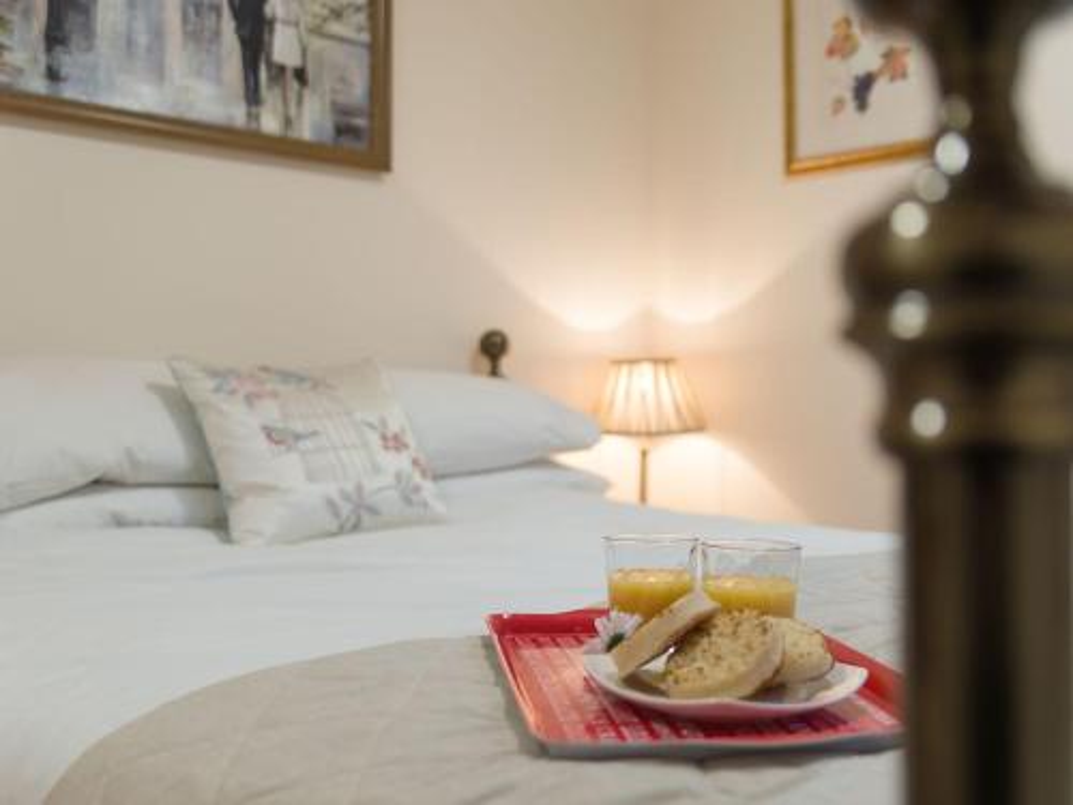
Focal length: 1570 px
Pick the farther one: the table lamp or the floral cushion.
Answer: the table lamp
depth check: the glass of orange juice seen at (752, 574) beyond the white plate? (Y/N)
Answer: Y
Say which is nearer to the lens: the toast slice seen at (726, 657) or the surface at (361, 490).
Answer: the toast slice seen at (726, 657)
I'd like to know the distance between the surface at (623, 228) and the table lamp seen at (649, 406).
Answer: around 0.50 m
